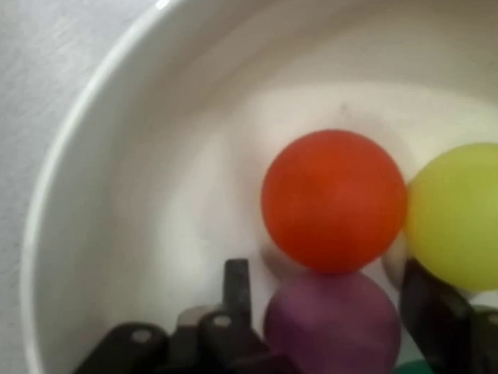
width of the red-orange ball at pixel (335, 189)?
1: 0.09 m 2: 0.20 m 3: 0.43 m 4: 0.04 m
4
In three-dimensional space, how far apart are the purple ball at pixel (331, 325) and the red-orange ball at pixel (335, 189)?
1: 0.07 m 2: 0.04 m
2
how far away is the yellow ball at pixel (486, 227) from the camera in this shot
1: 0.08 m 2: 0.14 m
2
